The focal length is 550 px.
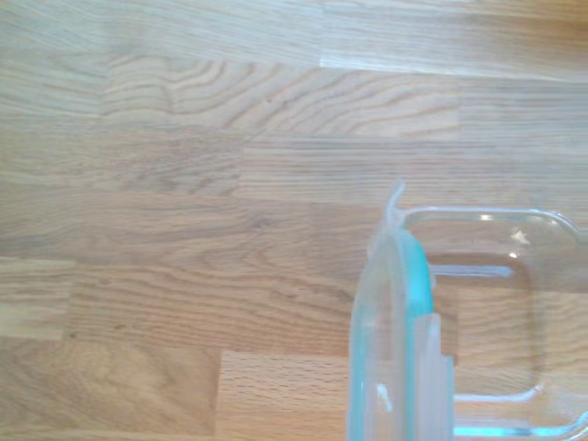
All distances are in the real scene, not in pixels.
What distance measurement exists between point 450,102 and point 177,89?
0.194m

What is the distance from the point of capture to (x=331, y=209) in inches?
14.72

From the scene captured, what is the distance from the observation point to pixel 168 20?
0.406 metres

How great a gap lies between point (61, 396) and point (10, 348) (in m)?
0.045

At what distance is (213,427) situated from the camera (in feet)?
1.112

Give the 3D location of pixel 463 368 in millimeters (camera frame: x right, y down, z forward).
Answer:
(101, 91, 348)

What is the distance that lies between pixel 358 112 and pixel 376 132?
0.77 inches

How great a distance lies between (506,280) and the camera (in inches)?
14.29

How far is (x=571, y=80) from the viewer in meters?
0.400

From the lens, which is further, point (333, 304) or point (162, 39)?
point (162, 39)

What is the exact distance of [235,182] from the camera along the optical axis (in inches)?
14.85

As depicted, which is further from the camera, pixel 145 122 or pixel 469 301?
pixel 145 122

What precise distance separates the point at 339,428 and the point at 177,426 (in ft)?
0.324

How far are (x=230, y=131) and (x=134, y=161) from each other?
68mm

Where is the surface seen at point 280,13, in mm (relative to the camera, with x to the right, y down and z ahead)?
(-16, -156, 409)

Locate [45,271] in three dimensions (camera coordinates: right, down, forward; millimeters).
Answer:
(-166, 31, 360)

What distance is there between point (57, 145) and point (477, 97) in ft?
0.969

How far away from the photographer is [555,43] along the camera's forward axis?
0.407 meters

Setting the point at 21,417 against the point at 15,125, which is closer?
the point at 21,417

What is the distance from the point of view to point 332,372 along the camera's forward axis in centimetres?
34.8

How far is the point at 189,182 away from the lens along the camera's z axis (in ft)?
1.236
